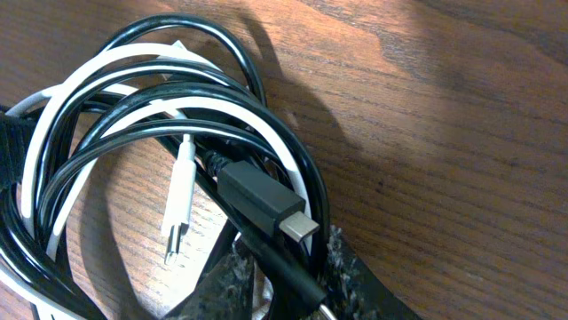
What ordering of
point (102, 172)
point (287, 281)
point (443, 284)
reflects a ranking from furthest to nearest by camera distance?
1. point (102, 172)
2. point (443, 284)
3. point (287, 281)

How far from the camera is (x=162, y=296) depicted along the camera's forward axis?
0.363 ft

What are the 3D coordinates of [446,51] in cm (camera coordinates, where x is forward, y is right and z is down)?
(9.0, 5.2, -3.4)

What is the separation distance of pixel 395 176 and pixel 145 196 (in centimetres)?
9.4

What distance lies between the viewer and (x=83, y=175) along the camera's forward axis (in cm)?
9.7

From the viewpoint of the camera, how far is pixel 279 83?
10.2cm

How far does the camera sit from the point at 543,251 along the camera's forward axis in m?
0.082

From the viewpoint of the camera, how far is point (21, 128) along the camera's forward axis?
0.090 m

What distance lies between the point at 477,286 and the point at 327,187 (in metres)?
0.053

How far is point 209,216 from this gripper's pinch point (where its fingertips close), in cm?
3.2

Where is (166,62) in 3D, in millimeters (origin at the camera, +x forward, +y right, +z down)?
(84, -34, -28)

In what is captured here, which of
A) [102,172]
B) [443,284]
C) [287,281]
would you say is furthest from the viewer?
[102,172]

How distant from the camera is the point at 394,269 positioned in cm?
9.1

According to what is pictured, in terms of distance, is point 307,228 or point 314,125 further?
point 314,125

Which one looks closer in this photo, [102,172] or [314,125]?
[314,125]

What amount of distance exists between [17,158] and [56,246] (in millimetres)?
33

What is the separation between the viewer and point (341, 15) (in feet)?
0.320

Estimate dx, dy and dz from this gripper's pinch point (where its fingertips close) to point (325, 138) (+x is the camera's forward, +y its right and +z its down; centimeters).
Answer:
(0.3, 1.5, -4.2)

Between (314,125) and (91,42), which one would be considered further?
(91,42)

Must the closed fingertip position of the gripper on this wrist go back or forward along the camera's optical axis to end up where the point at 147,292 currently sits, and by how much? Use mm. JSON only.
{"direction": "forward", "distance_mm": 18}

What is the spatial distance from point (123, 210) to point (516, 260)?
137mm

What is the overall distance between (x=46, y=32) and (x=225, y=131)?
11.4 centimetres

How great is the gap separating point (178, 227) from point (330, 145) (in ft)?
0.176

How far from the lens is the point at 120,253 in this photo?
116mm

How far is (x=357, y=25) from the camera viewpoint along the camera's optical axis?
96mm

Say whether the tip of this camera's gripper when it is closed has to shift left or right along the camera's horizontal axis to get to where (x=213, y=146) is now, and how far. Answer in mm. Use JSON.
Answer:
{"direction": "left", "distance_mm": 20}

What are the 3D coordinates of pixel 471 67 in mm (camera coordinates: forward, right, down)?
(88, 59, -28)
